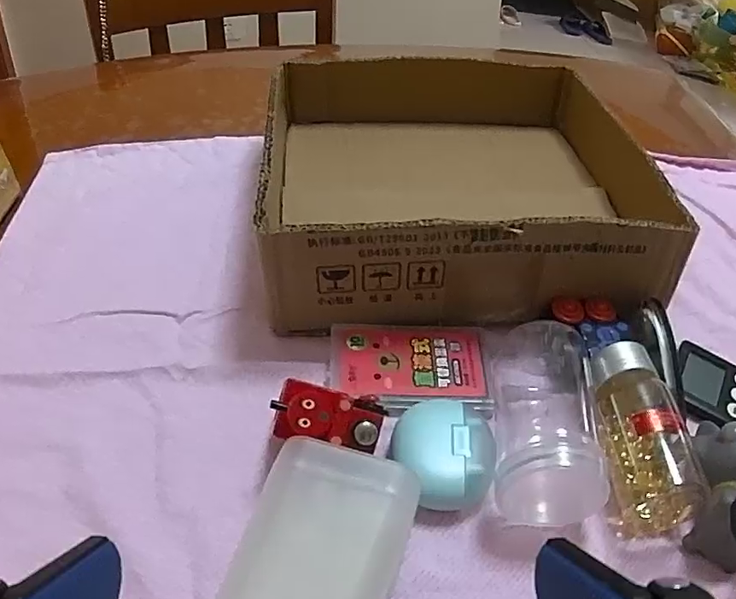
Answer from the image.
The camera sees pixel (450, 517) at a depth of 0.286 m.
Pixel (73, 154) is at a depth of 0.529 m.
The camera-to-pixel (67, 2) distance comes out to 1.925 m.
